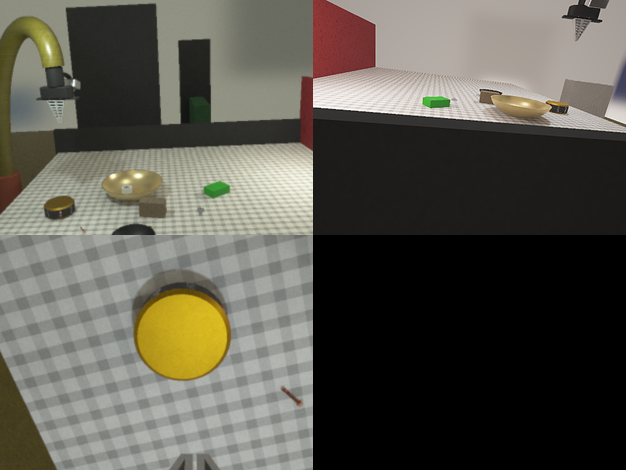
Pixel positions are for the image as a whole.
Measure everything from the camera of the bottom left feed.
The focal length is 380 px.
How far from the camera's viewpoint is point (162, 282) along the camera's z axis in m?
0.347

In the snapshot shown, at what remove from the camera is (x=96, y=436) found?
41.3 cm

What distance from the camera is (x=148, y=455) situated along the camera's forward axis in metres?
0.418

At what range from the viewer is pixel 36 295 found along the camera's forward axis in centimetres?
36.2

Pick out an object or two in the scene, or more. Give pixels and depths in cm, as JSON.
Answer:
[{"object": "bolt", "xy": [292, 397], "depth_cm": 37.2}, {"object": "can", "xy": [183, 332], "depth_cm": 32.6}]

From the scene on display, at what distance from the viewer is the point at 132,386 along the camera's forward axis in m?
0.388

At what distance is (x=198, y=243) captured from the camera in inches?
13.05

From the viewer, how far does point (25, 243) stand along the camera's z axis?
345mm

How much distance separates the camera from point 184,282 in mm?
336
